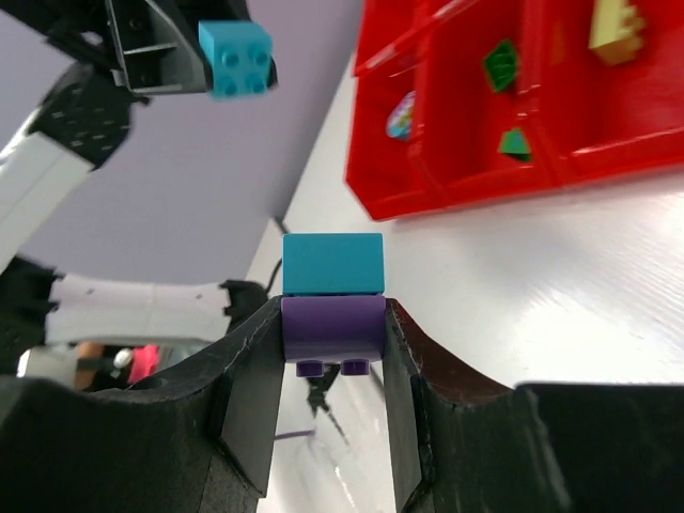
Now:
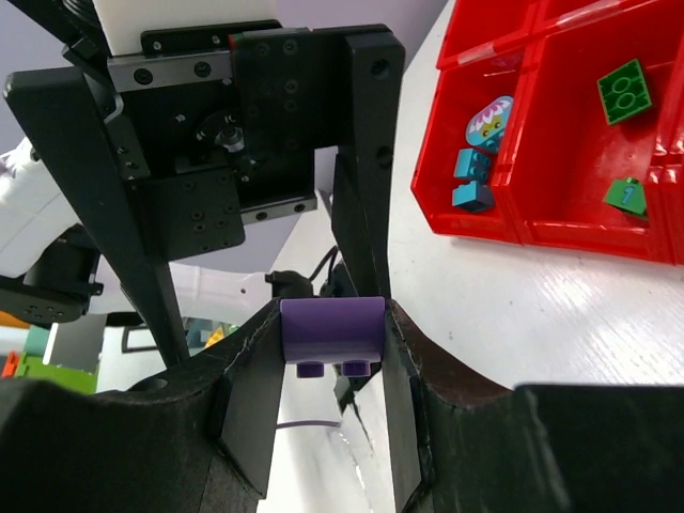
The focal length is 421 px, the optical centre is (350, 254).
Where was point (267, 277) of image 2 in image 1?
[224, 287]
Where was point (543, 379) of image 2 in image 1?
[482, 324]
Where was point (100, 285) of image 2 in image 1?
[56, 305]
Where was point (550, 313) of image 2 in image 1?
[479, 264]
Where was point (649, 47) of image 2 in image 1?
[511, 27]
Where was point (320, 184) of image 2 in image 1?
[271, 210]
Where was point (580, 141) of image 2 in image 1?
[478, 114]
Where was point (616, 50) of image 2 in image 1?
[488, 33]
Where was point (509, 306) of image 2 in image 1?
[445, 269]
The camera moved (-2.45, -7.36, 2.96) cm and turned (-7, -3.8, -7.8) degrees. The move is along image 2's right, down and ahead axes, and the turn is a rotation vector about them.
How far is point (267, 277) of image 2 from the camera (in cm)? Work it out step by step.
Same point in image 1: (224, 287)
Lens distortion: small
With the camera's turn undone = (224, 287) rotated by (7, 3.8, 7.8) degrees = (254, 220)
Disparity in y = 220 - 277 = -57 px
Pixels from centre = 220 - 254 = -34 px
Depth = (focal length × move down - pixels from centre × move ahead) / disparity = (421 × (-7.36) - (-34) × 2.96) / (-57) = (-3098.56 - (-100.64)) / (-57) = -2997.92 / (-57) = 52.6 cm
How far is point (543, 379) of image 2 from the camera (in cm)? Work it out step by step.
Same point in image 1: (482, 324)
Lens distortion: small
With the camera's turn undone = (482, 324) rotated by (7, 3.8, 7.8) degrees = (504, 292)
Disparity in y = 292 - 379 = -87 px
Pixels from centre = 292 - 254 = 38 px
Depth = (focal length × move down - pixels from centre × move ahead) / disparity = (421 × (-7.36) - 38 × 2.96) / (-87) = (-3098.56 - 112.48) / (-87) = -3211.04 / (-87) = 36.9 cm
